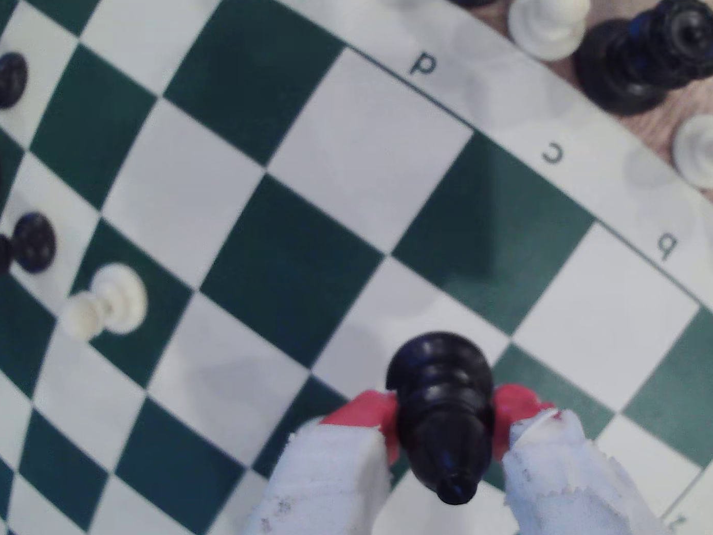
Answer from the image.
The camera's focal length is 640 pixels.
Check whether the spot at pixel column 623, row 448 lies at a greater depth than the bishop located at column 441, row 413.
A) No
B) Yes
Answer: B)
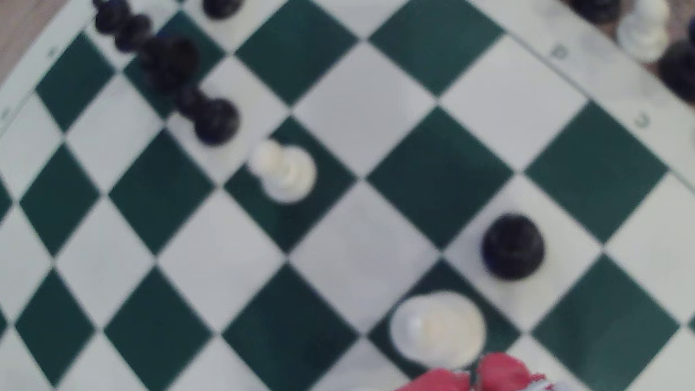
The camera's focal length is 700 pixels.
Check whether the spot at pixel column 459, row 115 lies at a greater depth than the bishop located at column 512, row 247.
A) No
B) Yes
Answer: B)
